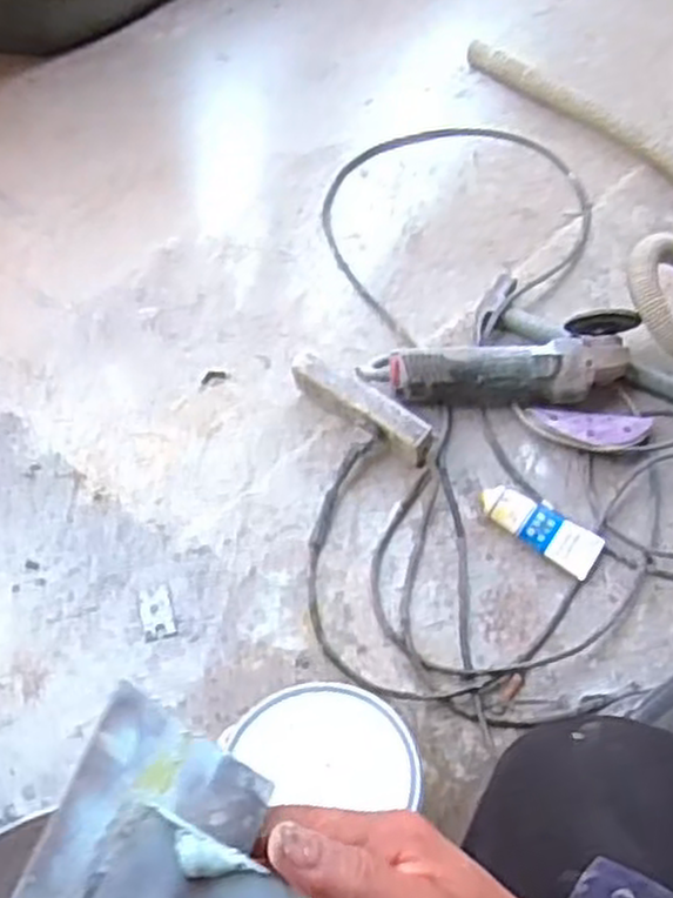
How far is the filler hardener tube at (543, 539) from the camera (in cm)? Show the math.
Endpoints: (480, 493), (596, 563)
Real span ≈ 14.5 cm
Span in the image = √((596 - 480)² + (563 - 493)²) = 135 px
Focal length ≈ 940 px
Depth = focal length × real span / span in the image = 940 × 14.5 / 135 = 101.0 cm
